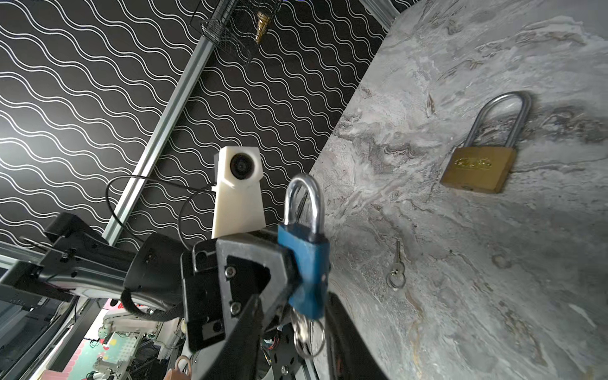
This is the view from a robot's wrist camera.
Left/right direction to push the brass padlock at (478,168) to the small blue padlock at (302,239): left.
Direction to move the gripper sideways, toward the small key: right.
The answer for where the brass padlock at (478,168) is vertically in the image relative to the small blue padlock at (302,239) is up.
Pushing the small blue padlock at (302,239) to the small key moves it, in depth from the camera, farther
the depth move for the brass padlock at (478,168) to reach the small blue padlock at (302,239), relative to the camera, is closer
